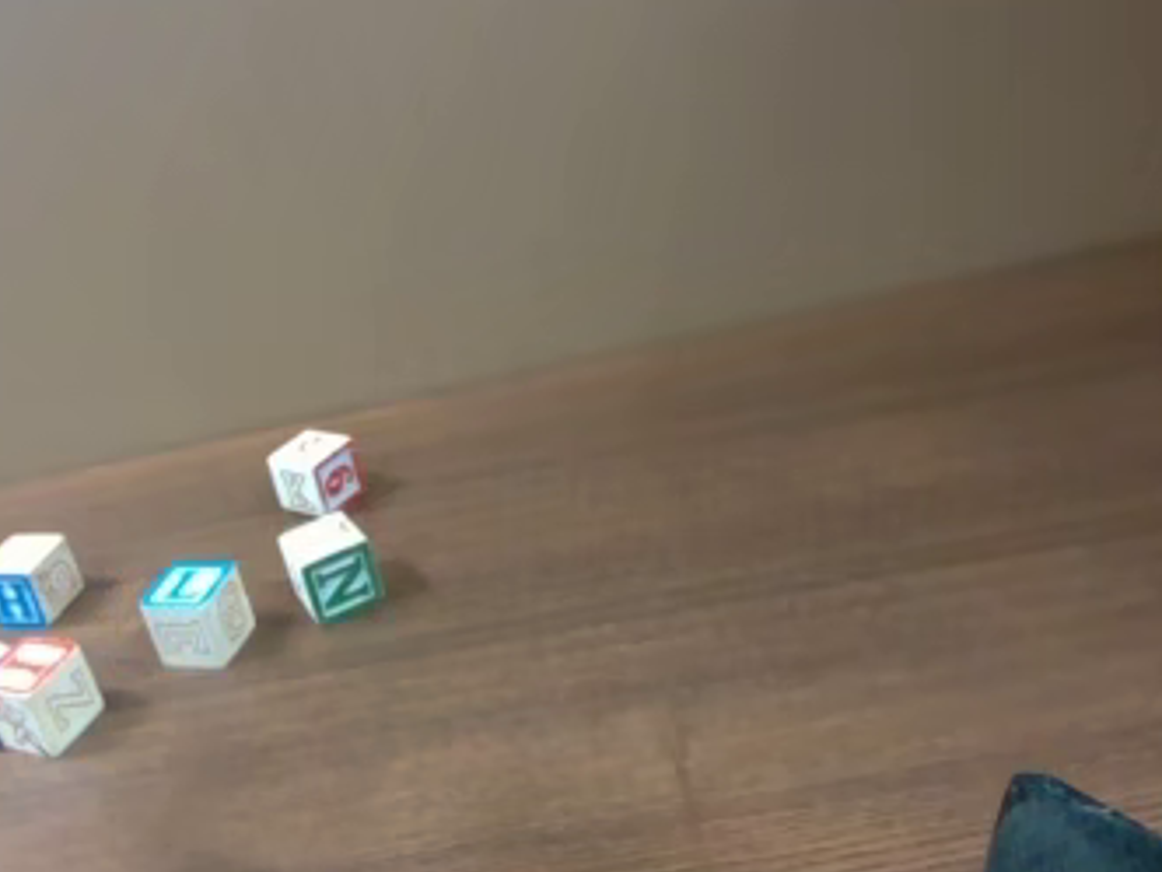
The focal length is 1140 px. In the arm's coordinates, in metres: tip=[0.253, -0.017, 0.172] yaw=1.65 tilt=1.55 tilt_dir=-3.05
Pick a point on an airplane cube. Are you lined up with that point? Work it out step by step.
Airplane cube: pixel (197, 618)
Spot straight below the gripper: below the image
Offset right in the image ≈ -0.132 m
Offset up in the image ≈ 0.286 m
Image right, in the arm's axes = (cos(yaw), sin(yaw)) = (cos(1.65), sin(1.65)) = (-0.079, 0.997)
Image up, in the arm's axes = (-sin(yaw), cos(yaw)) = (-0.997, -0.079)
Move = offset right · image right + offset up · image up = -0.132 · (-0.079, 0.997) + 0.286 · (-0.997, -0.079) = (-0.275, -0.154) m
Target = tip + move = (0.253, -0.017) + (-0.275, -0.154) = (-0.022, -0.171) m
Length of the move = √((-0.275)² + (-0.154)²) = 0.315 m
Lined up (within 0.02 m)? 0.315 ≥ 0.02, so no
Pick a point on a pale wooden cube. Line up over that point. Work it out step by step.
Pale wooden cube: pixel (316, 464)
Spot straight below the gripper: below the image
Offset right in the image ≈ -0.096 m
Offset up in the image ≈ 0.391 m
Image right, in the arm's axes = (cos(yaw), sin(yaw)) = (cos(1.65), sin(1.65)) = (-0.079, 0.997)
Image up, in the arm's axes = (-sin(yaw), cos(yaw)) = (-0.997, -0.079)
Move = offset right · image right + offset up · image up = -0.096 · (-0.079, 0.997) + 0.391 · (-0.997, -0.079) = (-0.382, -0.127) m
Target = tip + move = (0.253, -0.017) + (-0.382, -0.127) = (-0.129, -0.144) m
Length of the move = √((-0.382)² + (-0.127)²) = 0.403 m
Lined up before moving (within 0.02 m)? 0.403 ≥ 0.02, so no
